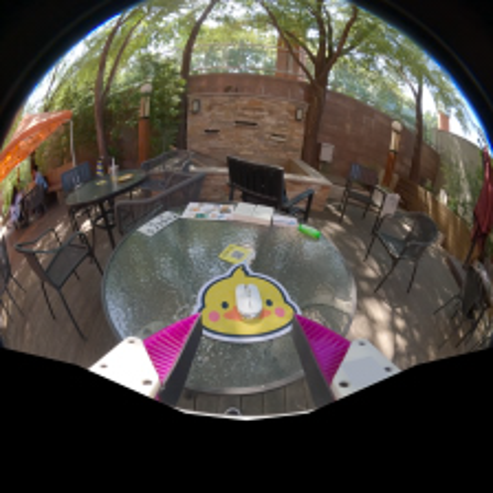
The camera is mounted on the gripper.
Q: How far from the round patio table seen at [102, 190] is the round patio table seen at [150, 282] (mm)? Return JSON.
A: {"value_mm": 1103}
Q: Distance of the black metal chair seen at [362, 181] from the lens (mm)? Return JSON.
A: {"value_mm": 2428}
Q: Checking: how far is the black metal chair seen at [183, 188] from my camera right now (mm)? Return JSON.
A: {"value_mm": 995}
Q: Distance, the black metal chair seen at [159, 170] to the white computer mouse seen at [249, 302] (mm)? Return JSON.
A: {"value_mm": 2568}
